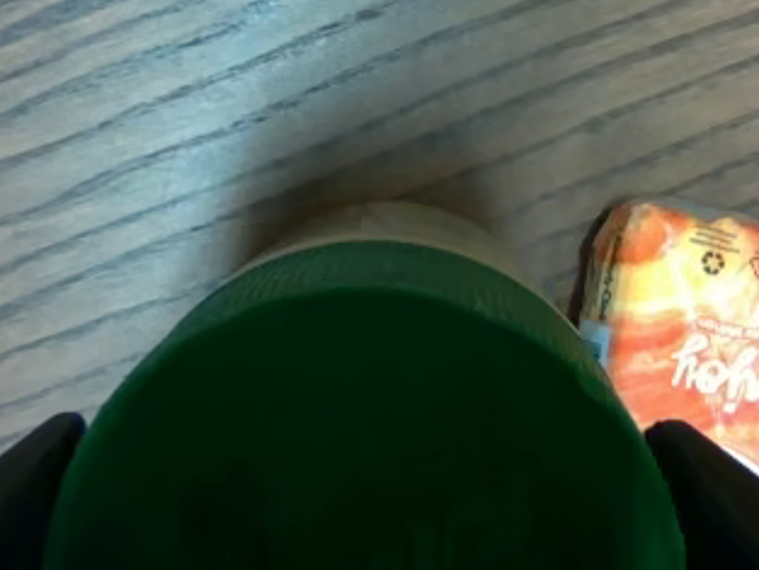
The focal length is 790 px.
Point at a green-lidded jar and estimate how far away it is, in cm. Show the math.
Position in the image: (364, 449)
Opposite edges: (103, 407), (621, 407)
Size in the image = 621 - 103 = 518 px
Physical size ≈ 4.8 cm
Depth = focal length · physical size / size in the image = 790 · 4.8 / 518 = 7.3 cm
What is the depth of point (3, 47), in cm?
17.0
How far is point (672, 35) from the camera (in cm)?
17.9
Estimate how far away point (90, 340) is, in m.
0.175
